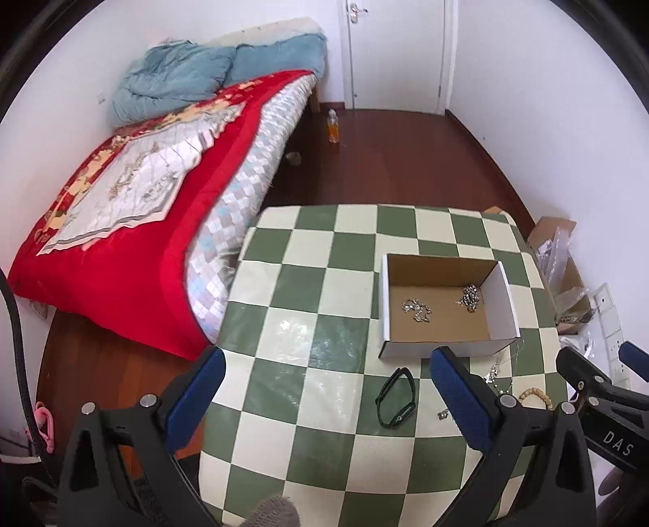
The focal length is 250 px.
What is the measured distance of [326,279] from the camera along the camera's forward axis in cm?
38.4

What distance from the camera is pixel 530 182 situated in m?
0.869

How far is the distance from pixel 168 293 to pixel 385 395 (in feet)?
1.247

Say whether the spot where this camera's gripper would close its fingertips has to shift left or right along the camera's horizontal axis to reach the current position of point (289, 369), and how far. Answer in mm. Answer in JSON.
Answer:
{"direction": "left", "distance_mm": 49}

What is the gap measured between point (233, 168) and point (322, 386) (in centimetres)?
52.7

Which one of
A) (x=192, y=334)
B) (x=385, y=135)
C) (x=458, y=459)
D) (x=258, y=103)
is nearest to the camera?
(x=458, y=459)

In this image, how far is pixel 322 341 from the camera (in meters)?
0.329

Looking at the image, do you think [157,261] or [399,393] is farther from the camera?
[157,261]

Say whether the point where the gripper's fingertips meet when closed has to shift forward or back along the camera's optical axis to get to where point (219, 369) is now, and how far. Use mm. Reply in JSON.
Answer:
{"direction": "back", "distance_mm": 28}

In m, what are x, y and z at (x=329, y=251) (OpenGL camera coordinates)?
(0.005, 0.040, -0.413)

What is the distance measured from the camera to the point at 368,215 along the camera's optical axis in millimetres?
452

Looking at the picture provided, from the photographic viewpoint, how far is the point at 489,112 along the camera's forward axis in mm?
1090

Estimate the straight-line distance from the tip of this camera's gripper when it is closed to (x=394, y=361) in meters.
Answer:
0.211

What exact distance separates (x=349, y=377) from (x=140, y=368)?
0.909 metres

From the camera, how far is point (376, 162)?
1.321 metres

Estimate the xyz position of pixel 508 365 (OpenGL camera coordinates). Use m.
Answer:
(0.268, -0.132, -0.275)

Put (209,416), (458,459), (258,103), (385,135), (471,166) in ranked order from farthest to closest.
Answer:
(385,135), (471,166), (258,103), (209,416), (458,459)

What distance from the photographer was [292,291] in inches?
14.80

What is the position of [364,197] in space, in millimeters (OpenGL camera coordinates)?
(185, 374, -1149)

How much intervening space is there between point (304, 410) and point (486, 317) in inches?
11.58

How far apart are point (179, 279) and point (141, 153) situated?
88.4 centimetres

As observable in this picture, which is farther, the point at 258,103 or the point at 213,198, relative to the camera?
the point at 258,103

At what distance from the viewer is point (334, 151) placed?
4.667 feet

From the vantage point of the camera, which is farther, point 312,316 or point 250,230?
point 250,230

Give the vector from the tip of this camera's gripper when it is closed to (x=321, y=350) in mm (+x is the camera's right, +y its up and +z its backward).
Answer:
(-6, -66, -191)

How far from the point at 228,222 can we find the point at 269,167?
250 millimetres

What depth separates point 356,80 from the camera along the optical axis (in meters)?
1.630
